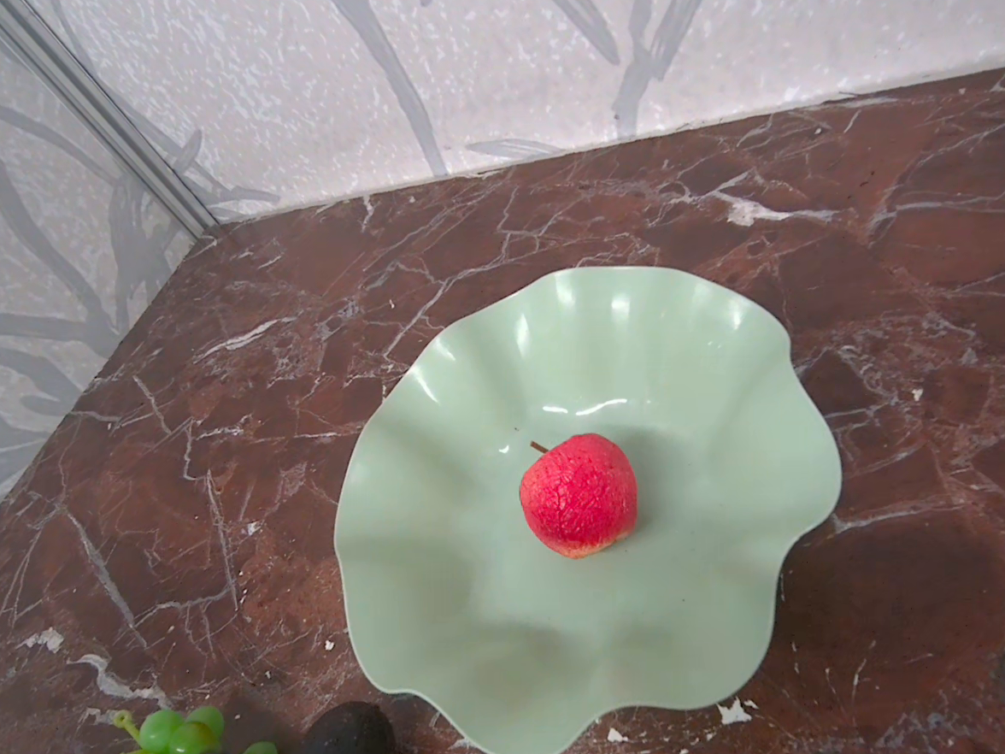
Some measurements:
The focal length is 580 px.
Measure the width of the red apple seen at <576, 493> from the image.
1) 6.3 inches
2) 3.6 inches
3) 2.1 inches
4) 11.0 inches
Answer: 3
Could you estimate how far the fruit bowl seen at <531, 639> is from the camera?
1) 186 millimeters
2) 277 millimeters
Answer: 2
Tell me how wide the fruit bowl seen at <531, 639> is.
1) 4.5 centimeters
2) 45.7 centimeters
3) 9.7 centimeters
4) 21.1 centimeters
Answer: 4
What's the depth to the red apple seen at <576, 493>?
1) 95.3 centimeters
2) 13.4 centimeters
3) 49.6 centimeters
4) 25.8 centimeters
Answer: 4
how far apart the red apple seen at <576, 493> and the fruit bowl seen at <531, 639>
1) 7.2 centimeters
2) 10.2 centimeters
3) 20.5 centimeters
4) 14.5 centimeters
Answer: 1
